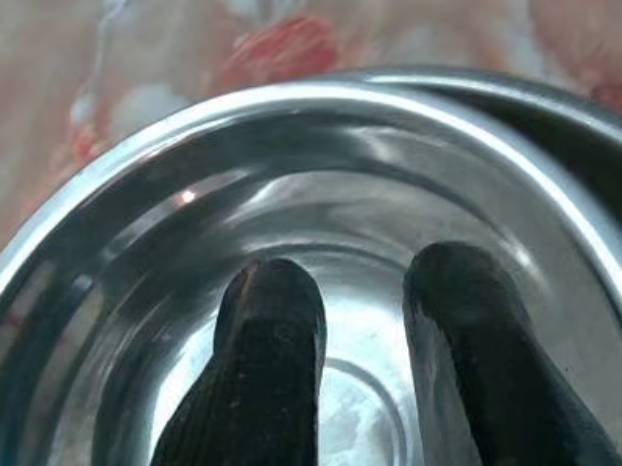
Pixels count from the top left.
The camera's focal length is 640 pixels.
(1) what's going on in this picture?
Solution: two dark gripper fingers are reaching over a shiny round metal bowl, with another metal rim showing behind it.
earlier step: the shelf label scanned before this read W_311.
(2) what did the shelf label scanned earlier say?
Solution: it said W_311.
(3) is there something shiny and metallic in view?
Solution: yes, there is
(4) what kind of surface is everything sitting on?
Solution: a blotchy pink, red and whitish patterned surface
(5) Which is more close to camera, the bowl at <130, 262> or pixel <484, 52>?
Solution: bowl at <130, 262>
